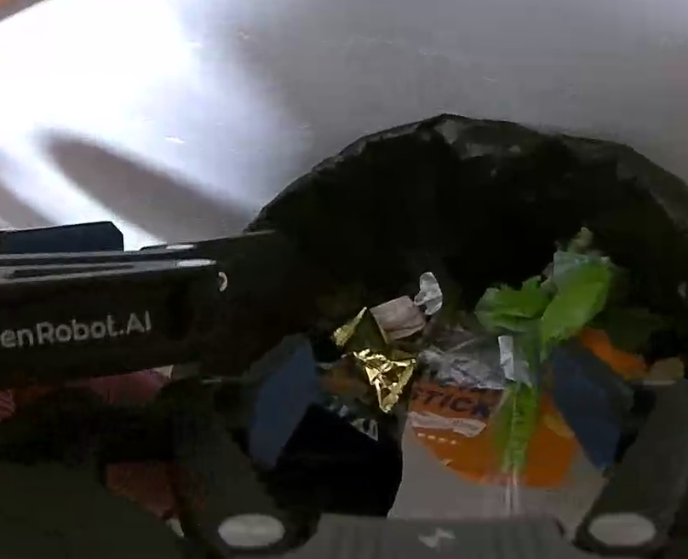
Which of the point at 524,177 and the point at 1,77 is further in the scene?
the point at 1,77

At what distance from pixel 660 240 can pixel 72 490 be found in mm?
266

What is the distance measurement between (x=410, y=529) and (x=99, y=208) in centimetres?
60.9

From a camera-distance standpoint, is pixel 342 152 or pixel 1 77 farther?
pixel 1 77

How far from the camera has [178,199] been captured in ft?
1.701

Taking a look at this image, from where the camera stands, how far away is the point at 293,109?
0.343 m

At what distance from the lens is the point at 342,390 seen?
1.344 ft

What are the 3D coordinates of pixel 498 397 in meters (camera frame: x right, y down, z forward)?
(0.084, 0.067, 0.343)

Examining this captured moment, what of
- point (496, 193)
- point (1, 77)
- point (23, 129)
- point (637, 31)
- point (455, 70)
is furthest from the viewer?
point (23, 129)

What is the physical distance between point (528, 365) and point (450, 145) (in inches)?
5.04

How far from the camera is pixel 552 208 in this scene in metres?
0.317

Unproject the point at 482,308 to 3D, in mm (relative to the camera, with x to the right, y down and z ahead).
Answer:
(81, 18, 372)

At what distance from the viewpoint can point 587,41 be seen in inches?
9.12

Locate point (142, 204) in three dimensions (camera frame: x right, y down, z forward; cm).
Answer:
(-18.4, -6.4, 55.5)

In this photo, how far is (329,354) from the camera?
424 millimetres

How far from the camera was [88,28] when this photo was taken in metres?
0.314

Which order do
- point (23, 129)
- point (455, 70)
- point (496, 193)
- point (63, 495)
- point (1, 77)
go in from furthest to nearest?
point (23, 129) > point (1, 77) > point (496, 193) > point (455, 70) > point (63, 495)

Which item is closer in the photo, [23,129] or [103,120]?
[103,120]

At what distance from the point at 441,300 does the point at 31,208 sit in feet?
1.712

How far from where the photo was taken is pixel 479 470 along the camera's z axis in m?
0.309

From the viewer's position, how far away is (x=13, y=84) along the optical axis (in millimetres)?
404

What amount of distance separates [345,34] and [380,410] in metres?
0.223

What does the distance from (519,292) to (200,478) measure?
0.310 meters
